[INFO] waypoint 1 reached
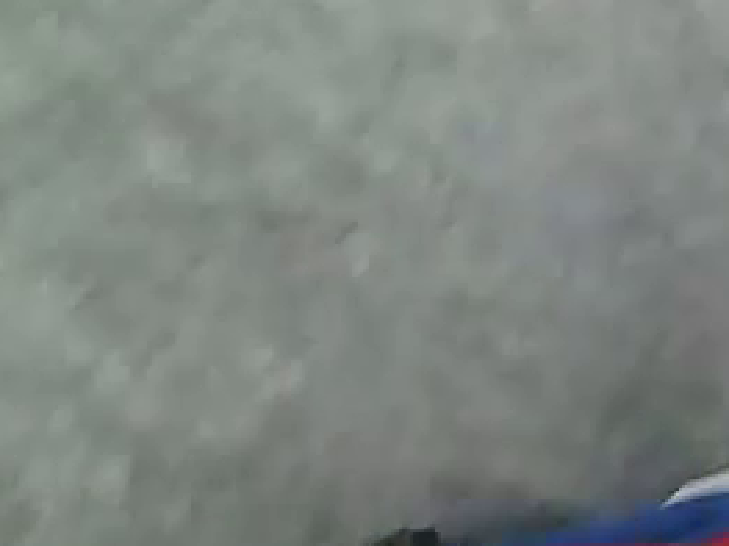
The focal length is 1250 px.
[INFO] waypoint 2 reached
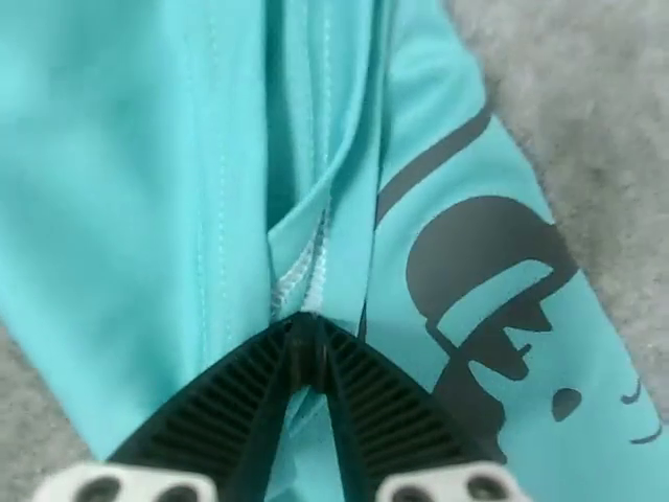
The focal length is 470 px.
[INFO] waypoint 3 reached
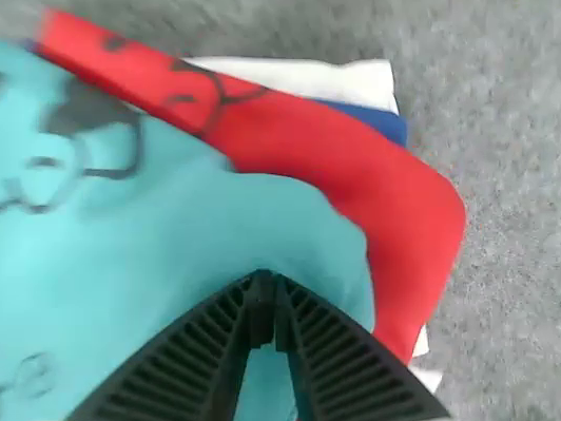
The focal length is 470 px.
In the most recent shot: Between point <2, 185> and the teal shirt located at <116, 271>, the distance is 41 mm.
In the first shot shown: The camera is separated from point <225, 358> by 321 mm.
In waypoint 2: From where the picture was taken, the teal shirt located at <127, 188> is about 117 mm away.
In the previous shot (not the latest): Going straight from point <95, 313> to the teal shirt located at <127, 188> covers 32 mm.
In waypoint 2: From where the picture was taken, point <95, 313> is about 119 mm away.
